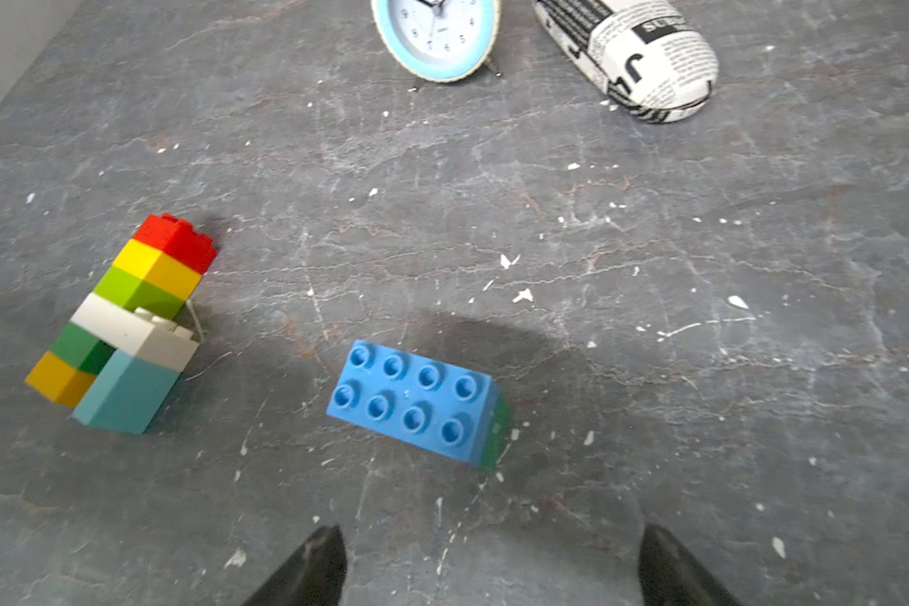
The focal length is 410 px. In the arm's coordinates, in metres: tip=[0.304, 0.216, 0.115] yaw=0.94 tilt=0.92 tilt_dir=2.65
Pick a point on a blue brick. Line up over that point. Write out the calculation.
Blue brick: at (427, 401)
Spot straight below the gripper: (537, 533)
Gap right in the picture ≈ -0.037 m
Gap up in the picture ≈ 0.044 m
Picture right, in the arm's axes = (cos(yaw), sin(yaw)) = (cos(0.94), sin(0.94)) = (0.590, 0.808)
Picture up, in the arm's axes = (-sin(yaw), cos(yaw)) = (-0.808, 0.590)
Move = gap right · picture right + gap up · picture up = -0.037 · (0.590, 0.808) + 0.044 · (-0.808, 0.590) = (-0.057, -0.004) m
Goal = tip + move = (0.304, 0.216) + (-0.057, -0.004) = (0.247, 0.212) m
Length of the move = √((-0.057)² + (-0.004)²) = 0.057 m
Lined up before moving (within 0.02 m)? 0.057 ≥ 0.02, so no
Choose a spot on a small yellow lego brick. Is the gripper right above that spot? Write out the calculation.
Small yellow lego brick: at (61, 384)
Spot straight below the gripper: (537, 533)
Gap right in the picture ≈ -0.262 m
Gap up in the picture ≈ 0.065 m
Picture right, in the arm's axes = (cos(yaw), sin(yaw)) = (cos(0.94), sin(0.94)) = (0.590, 0.808)
Picture up, in the arm's axes = (-sin(yaw), cos(yaw)) = (-0.808, 0.590)
Move = gap right · picture right + gap up · picture up = -0.262 · (0.590, 0.808) + 0.065 · (-0.808, 0.590) = (-0.207, -0.173) m
Goal = tip + move = (0.304, 0.216) + (-0.207, -0.173) = (0.097, 0.043) m
Length of the move = √((-0.207)² + (-0.173)²) = 0.270 m
Lined up (within 0.02 m)? 0.270 ≥ 0.02, so no
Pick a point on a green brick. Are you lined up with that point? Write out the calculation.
Green brick: at (134, 293)
Spot straight below the gripper: (537, 533)
Gap right in the picture ≈ -0.236 m
Gap up in the picture ≈ 0.116 m
Picture right, in the arm's axes = (cos(yaw), sin(yaw)) = (cos(0.94), sin(0.94)) = (0.590, 0.808)
Picture up, in the arm's axes = (-sin(yaw), cos(yaw)) = (-0.808, 0.590)
Move = gap right · picture right + gap up · picture up = -0.236 · (0.590, 0.808) + 0.116 · (-0.808, 0.590) = (-0.233, -0.122) m
Goal = tip + move = (0.304, 0.216) + (-0.233, -0.122) = (0.071, 0.094) m
Length of the move = √((-0.233)² + (-0.122)²) = 0.263 m
Lined up (within 0.02 m)? 0.263 ≥ 0.02, so no
